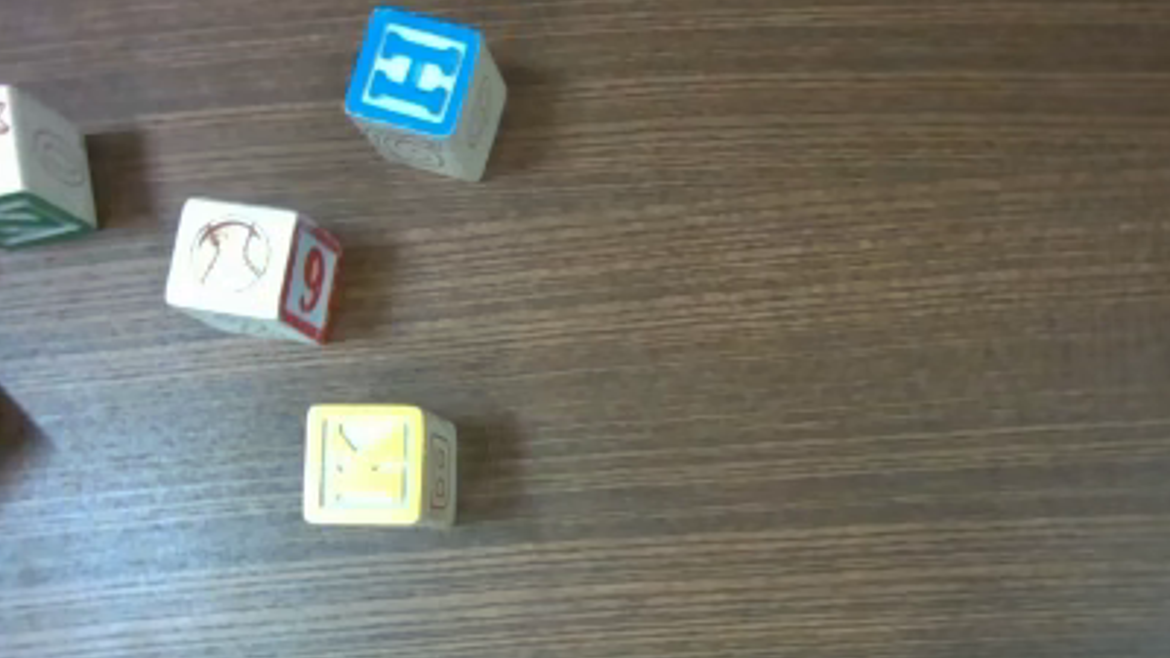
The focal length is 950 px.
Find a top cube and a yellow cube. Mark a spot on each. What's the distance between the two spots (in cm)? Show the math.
Top cube: pixel (422, 103), depth: about 24.7 cm
Yellow cube: pixel (384, 445), depth: about 23.7 cm
Offset across the image: about 9.0 cm
Depth offset = 24.7 - 23.7 = 1.0 cm
Distance = sqrt(offset across the image^2 + depth offset^2) = sqrt(9.0^2 + 1.0^2) = 9.1 cm
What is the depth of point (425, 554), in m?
0.266
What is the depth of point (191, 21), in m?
0.282
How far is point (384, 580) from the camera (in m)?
0.265
